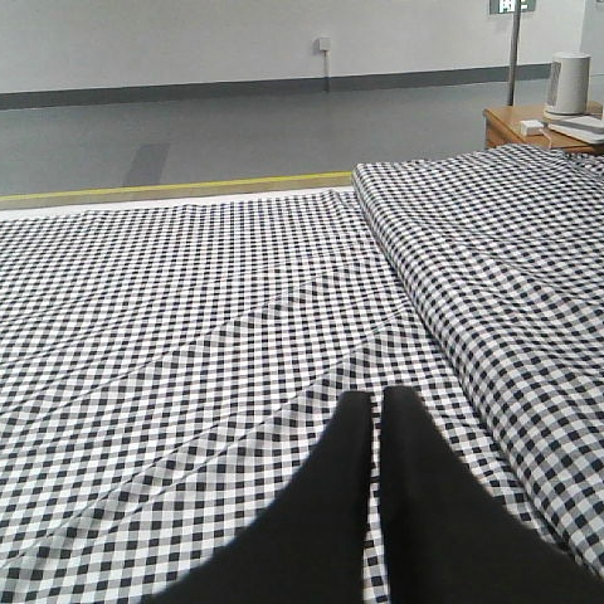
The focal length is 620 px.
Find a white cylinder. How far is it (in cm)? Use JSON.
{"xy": [569, 82], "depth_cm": 194.0}
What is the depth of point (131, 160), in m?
3.43
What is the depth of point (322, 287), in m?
1.06
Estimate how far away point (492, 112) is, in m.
2.11
